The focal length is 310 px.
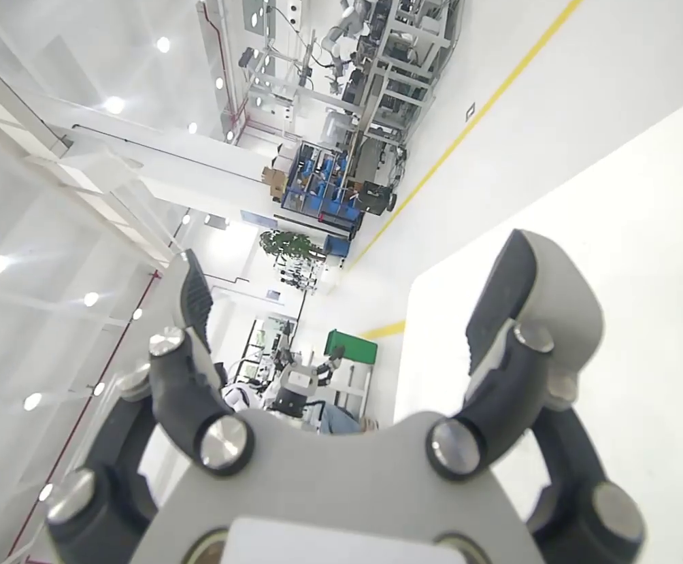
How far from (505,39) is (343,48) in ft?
7.835

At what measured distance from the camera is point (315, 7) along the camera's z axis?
4.595 meters

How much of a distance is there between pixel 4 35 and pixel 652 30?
16.114 ft

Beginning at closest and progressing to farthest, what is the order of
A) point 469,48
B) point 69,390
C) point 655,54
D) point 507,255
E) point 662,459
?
point 507,255 < point 662,459 < point 655,54 < point 469,48 < point 69,390

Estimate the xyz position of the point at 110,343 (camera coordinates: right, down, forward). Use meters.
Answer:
(-4.454, 1.105, 6.166)

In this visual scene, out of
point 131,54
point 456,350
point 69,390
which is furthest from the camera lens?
point 69,390

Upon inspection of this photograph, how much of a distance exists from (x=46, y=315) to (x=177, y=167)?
2.838 m

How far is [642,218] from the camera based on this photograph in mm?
291

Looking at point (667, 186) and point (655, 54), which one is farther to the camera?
point (655, 54)

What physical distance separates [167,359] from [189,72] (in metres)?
6.638

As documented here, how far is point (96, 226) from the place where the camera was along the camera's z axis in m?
4.834

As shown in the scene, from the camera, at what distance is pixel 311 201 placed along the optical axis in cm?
512.8

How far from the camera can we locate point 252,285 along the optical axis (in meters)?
6.778

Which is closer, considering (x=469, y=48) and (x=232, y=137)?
(x=469, y=48)

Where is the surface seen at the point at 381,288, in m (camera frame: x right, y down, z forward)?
(0.452, 0.033, 3.501)

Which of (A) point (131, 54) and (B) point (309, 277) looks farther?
(B) point (309, 277)

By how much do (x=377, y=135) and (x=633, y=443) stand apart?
446.6 cm

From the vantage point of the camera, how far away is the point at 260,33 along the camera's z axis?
5.027 m

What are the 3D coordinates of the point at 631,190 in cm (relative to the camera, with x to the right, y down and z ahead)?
(30.5, -9.8, 30.4)

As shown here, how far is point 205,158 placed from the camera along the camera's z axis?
4.400 metres

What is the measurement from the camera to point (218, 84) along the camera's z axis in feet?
17.720

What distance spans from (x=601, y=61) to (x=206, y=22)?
6.180 metres

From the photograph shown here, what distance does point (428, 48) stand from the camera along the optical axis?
3.164 metres
